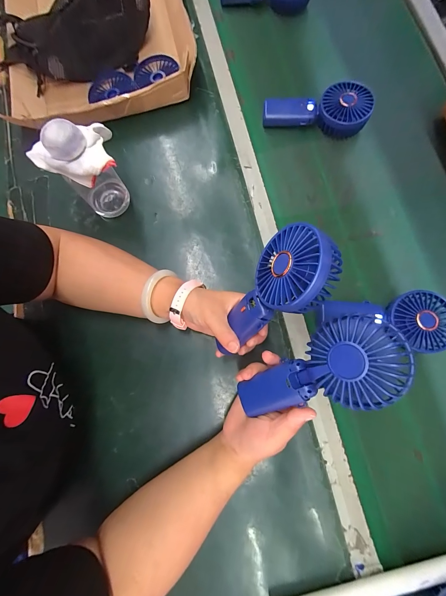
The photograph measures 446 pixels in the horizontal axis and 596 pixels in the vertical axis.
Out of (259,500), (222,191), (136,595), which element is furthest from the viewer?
(222,191)

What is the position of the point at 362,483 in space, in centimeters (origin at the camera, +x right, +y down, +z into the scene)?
(22.1, 29.2, 41.2)

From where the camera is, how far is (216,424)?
36.1cm

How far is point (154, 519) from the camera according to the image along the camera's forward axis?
0.287m

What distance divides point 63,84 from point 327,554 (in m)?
0.846

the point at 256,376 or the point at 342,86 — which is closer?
the point at 256,376

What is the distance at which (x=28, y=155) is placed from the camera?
313mm

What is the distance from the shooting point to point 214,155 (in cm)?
46.0

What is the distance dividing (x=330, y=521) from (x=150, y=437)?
25.7 centimetres

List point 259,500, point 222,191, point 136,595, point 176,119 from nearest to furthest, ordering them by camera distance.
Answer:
point 136,595
point 259,500
point 222,191
point 176,119

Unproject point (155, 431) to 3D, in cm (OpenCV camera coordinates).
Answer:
(-9.5, 18.9, 36.7)

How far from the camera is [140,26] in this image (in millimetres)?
488

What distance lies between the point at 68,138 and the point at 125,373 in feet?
1.022

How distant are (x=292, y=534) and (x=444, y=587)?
17.0 cm

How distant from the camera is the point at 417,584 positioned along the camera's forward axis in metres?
0.306

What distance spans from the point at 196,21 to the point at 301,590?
92.5 cm

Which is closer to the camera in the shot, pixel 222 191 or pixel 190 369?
pixel 190 369

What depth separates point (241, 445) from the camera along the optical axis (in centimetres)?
29.9

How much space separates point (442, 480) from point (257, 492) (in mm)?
272

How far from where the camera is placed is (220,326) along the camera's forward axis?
1.031 ft

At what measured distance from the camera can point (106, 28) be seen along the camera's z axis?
48.0cm

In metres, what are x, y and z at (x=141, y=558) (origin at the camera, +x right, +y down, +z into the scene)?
(-0.086, 0.273, 0.274)

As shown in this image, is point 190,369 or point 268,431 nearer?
point 268,431
